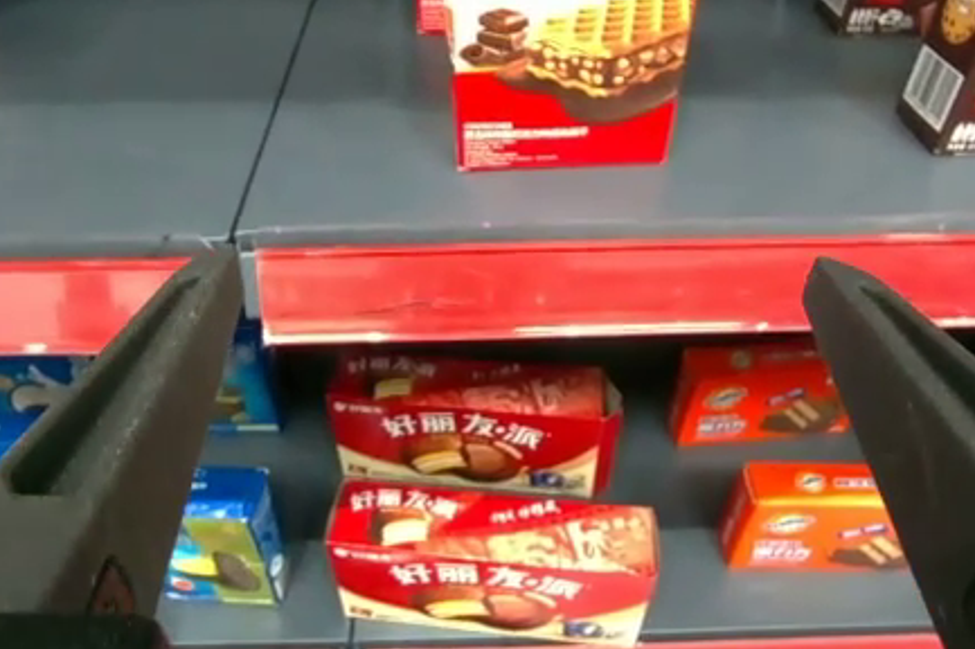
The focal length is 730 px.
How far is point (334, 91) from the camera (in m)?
0.396
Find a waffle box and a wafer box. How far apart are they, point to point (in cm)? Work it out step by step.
Waffle box: at (451, 557), depth ≈ 50.4 cm
Wafer box: at (807, 519), depth ≈ 55.7 cm
Difference across the image ≈ 27.2 cm
Depth difference = 55.7 − 50.4 = 5.3 cm
Straight-line distance = √(difference across the image² + depth difference²) = √(27.2² + 5.3²) = 27.7 cm
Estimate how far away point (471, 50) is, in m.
0.311
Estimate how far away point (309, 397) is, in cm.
71.9
